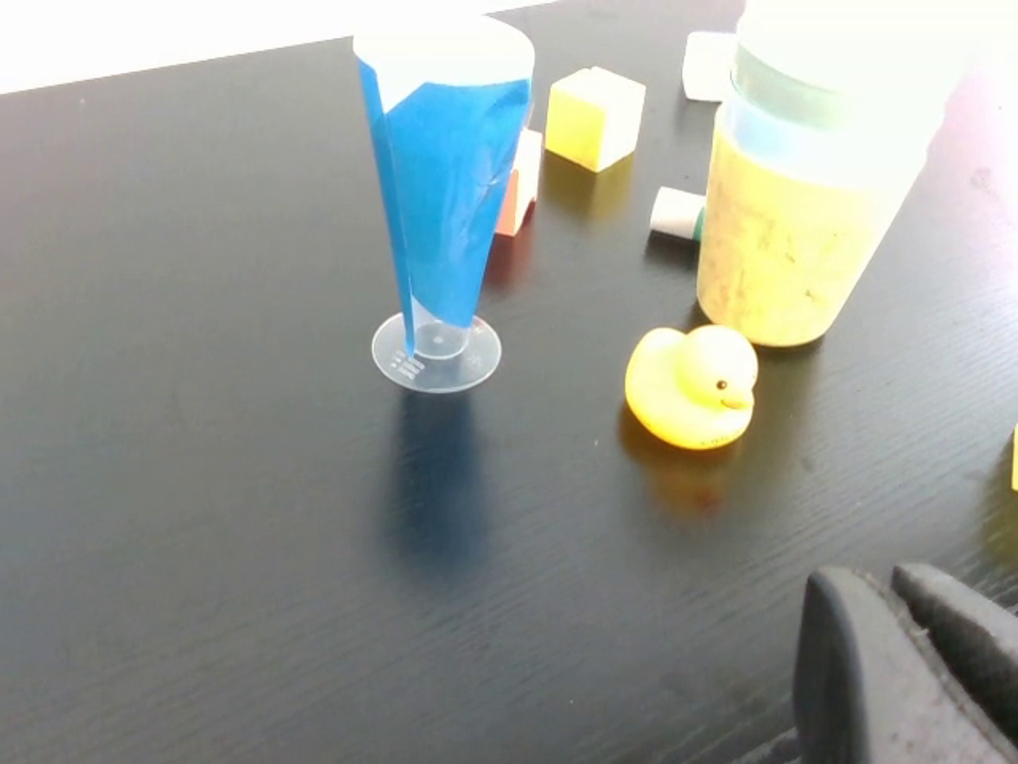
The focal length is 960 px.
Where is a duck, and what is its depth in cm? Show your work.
Location: (691, 381)
Edges: (625, 387), (753, 387)
Span in the image = 753 - 625 = 128 px
Physical span ~ 4.9 cm
Distance from the camera = focal length * physical span / span in the image = 960 * 4.9 / 128 = 36.8 cm
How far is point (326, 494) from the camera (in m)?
0.34
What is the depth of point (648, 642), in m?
0.30
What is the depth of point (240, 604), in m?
0.30
